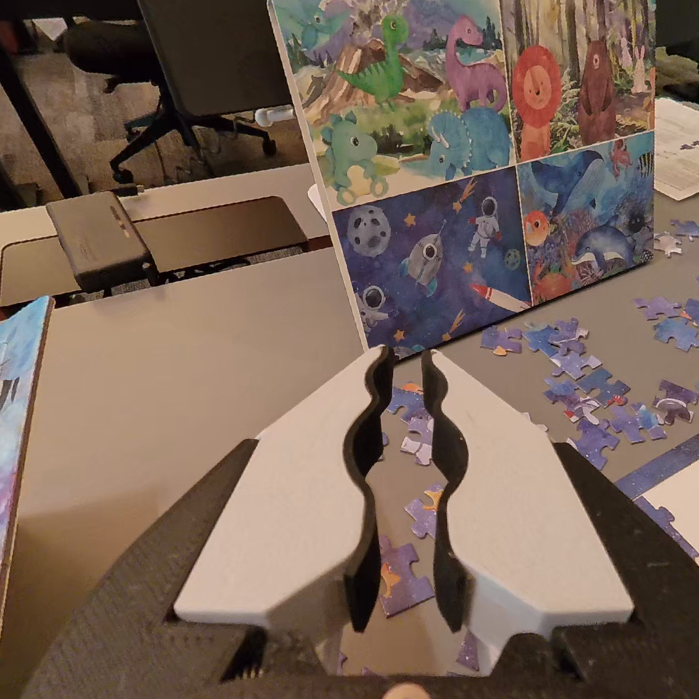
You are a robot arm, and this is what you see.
| depth reading for the upright picture board @ (466,147) | 33.1cm |
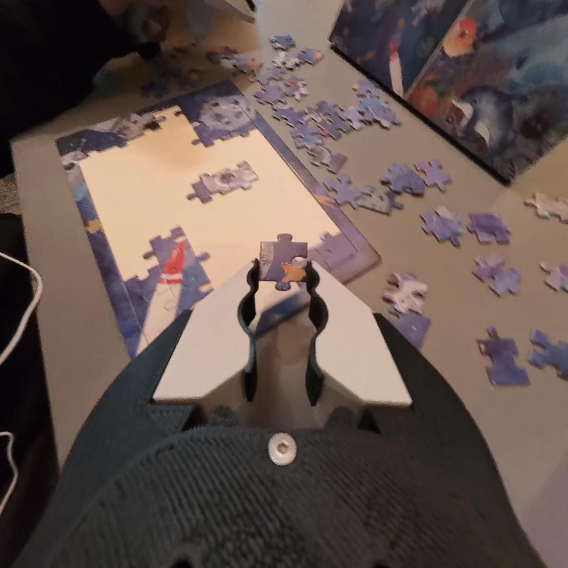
| depth reading for the spot at (480,144) | 24.4cm |
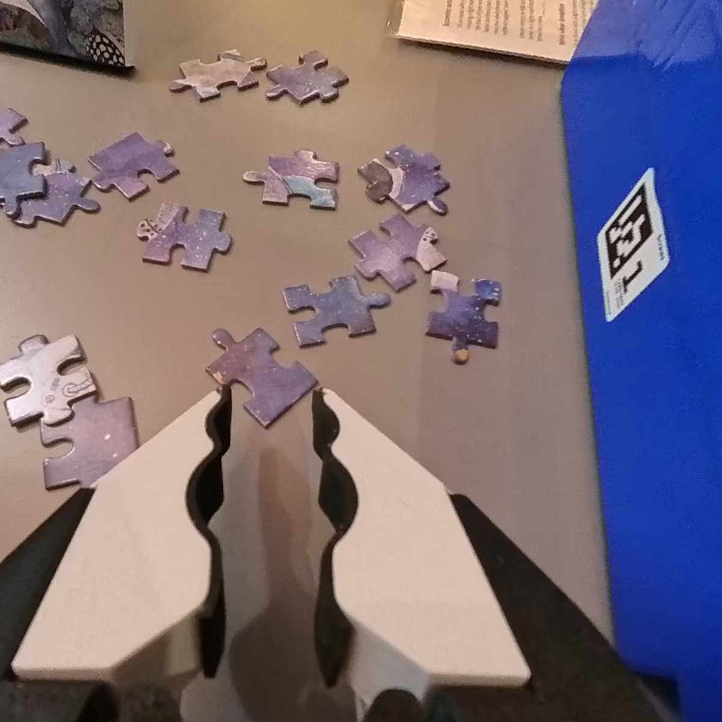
| depth reading for the grey table @ (96,295) | 18.2cm |
